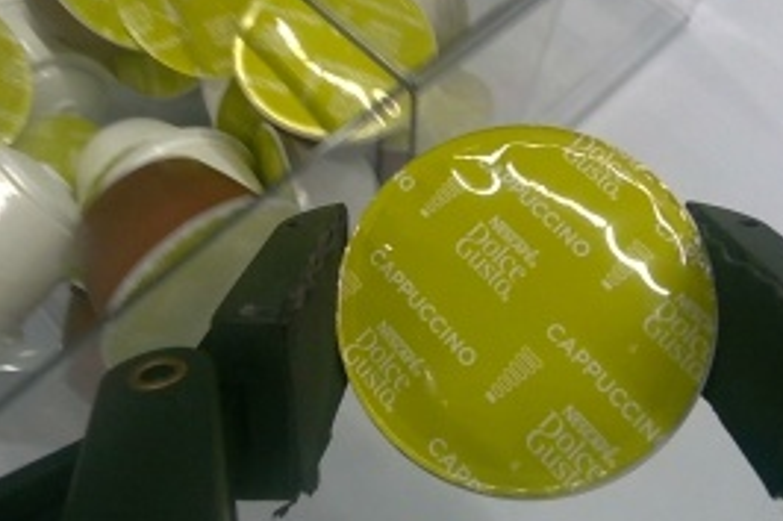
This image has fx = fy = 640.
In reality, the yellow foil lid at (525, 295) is 5.0 centimetres wide.
